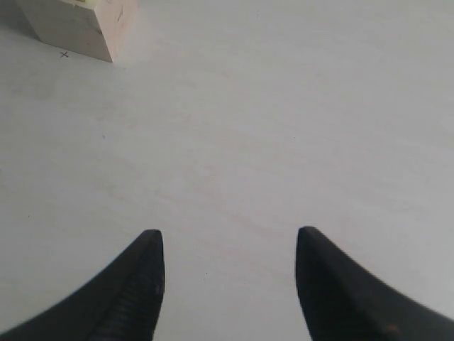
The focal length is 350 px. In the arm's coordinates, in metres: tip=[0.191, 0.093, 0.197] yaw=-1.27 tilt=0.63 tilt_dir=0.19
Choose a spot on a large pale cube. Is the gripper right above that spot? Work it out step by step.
Large pale cube: at (89, 28)
Where the gripper would land: (203, 253)
Error right in the image ≈ -0.116 m
Error up in the image ≈ 0.203 m
Image right, in the arm's axes = (cos(yaw), sin(yaw)) = (cos(-1.27), sin(-1.27)) = (0.296, -0.955)
Image up, in the arm's axes = (-sin(yaw), cos(yaw)) = (0.955, 0.296)
Move = error right × image right + error up × image up = -0.116 × (0.296, -0.955) + 0.203 × (0.955, 0.296) = (0.160, 0.171) m
Goal = tip + move = (0.191, 0.093) + (0.160, 0.171) = (0.351, 0.264) m
Distance to move = √(0.160² + 0.171²) = 0.234 m
Lined up (within 0.02 m)? 0.234 ≥ 0.02, so no
